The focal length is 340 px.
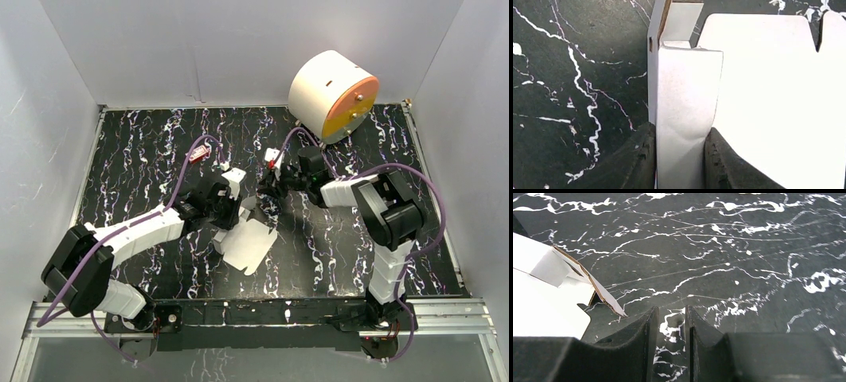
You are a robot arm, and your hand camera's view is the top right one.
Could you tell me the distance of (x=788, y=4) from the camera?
0.204 m

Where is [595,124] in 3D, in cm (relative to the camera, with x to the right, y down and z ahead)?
(-4.9, 1.8, 20.0)

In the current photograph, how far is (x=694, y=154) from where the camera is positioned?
12.9 centimetres

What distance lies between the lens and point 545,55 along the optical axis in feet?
0.622

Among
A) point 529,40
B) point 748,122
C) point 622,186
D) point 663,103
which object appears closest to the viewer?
point 622,186

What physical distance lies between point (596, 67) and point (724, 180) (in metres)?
0.129

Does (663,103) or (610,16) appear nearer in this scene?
(663,103)

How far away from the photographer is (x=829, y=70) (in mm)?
213

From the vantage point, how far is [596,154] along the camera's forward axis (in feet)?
0.666

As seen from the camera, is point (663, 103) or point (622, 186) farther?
point (663, 103)

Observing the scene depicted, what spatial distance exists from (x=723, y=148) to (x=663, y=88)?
0.032 meters

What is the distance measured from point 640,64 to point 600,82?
0.025 m

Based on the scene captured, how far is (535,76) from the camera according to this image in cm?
19.1

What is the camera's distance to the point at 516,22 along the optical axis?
185 mm

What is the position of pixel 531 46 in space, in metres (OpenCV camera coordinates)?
(-0.082, -0.026, 0.188)

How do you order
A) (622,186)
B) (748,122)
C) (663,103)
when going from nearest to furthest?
(622,186) < (663,103) < (748,122)

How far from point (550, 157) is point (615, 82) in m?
0.057

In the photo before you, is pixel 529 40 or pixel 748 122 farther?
pixel 748 122

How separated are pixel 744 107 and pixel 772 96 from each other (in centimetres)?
1.9

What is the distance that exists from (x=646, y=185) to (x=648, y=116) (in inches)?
3.99

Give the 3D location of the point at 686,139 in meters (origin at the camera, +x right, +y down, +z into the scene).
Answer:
(0.003, 0.017, 0.128)

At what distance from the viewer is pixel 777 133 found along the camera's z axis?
21.3 cm

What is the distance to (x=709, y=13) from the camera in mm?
198
